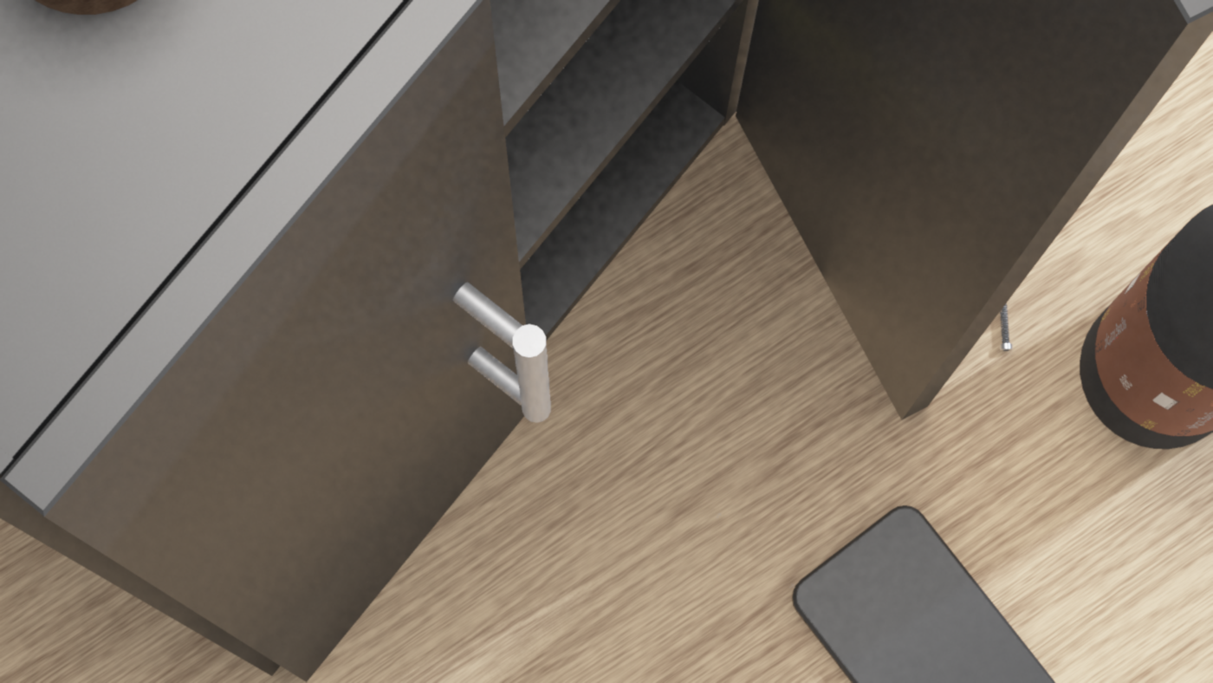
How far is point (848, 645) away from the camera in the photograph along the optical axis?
3.960ft

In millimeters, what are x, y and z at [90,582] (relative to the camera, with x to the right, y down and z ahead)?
(-239, 112, 1218)

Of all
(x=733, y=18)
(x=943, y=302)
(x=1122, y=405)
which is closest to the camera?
(x=943, y=302)

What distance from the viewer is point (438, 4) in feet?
2.118

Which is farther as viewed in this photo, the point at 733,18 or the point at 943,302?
the point at 733,18

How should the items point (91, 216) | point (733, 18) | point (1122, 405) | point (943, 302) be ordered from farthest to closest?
1. point (1122, 405)
2. point (733, 18)
3. point (943, 302)
4. point (91, 216)

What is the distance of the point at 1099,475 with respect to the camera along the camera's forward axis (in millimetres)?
1231

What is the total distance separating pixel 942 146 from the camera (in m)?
0.924

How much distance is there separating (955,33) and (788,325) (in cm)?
41.3

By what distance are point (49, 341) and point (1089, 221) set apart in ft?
2.382

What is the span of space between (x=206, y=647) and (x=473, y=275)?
0.394 meters

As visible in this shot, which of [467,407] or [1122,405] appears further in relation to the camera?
[1122,405]

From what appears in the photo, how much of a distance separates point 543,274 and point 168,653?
0.247m

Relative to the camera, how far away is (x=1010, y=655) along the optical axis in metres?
1.207

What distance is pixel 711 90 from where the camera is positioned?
1.226m

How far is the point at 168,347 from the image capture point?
2.062 feet

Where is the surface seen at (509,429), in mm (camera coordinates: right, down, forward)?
(-45, 41, 1216)

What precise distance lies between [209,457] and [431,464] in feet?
1.183

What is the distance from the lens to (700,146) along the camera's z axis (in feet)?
4.089

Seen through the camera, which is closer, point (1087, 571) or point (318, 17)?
point (318, 17)

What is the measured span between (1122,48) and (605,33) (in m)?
0.381

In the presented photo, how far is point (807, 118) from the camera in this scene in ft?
3.646

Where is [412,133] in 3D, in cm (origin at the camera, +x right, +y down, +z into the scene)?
(-5.0, -5.3, 67.8)
